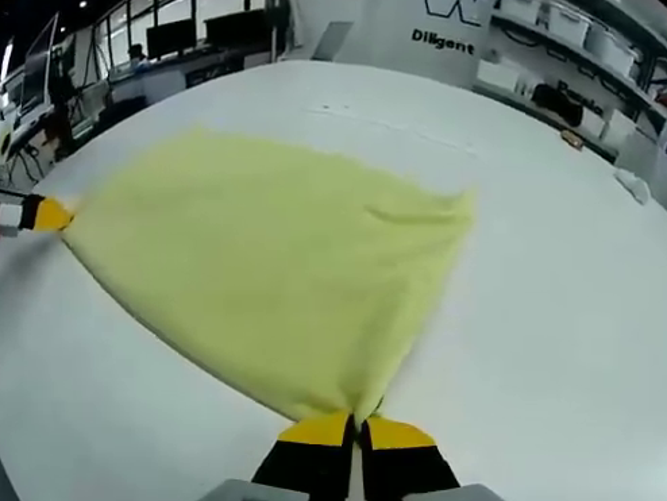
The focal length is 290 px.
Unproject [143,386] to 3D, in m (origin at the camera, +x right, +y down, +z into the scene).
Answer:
(-0.104, 0.069, 0.116)

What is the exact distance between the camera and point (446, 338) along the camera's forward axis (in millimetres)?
147

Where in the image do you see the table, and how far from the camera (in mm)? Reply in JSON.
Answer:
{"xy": [386, 126], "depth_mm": 376}

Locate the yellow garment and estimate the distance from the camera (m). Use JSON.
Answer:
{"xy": [263, 258], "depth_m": 0.170}

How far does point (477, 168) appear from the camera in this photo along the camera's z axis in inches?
12.13

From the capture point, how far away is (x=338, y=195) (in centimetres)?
22.1

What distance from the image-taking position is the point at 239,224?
19.2 centimetres

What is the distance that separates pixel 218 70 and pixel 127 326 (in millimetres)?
2341

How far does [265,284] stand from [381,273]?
0.07 meters

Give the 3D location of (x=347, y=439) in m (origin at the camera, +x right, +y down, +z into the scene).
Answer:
(0.004, 0.065, 0.084)

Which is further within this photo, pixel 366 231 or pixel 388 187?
pixel 388 187

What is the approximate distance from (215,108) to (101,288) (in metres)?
0.41

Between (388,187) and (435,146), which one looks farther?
(435,146)

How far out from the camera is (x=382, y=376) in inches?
4.76

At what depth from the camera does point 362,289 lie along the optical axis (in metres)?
0.15

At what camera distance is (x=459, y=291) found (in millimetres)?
171

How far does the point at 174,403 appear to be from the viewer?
0.369 ft

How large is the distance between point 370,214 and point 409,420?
0.14m

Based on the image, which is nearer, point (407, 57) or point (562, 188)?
point (562, 188)
